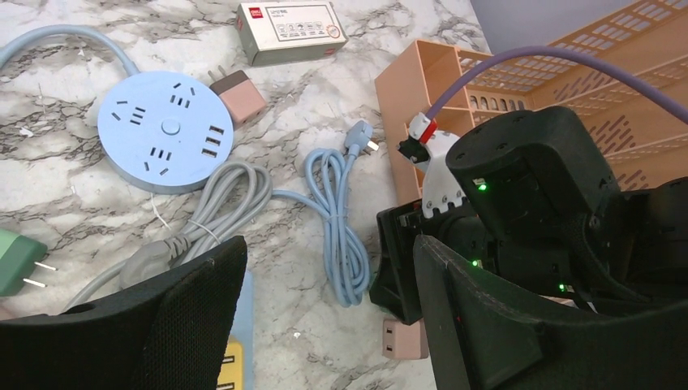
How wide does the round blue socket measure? approx. 10.7 cm
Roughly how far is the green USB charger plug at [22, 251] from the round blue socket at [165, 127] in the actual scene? approx. 13.6 cm
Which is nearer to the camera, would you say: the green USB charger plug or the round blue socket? the green USB charger plug
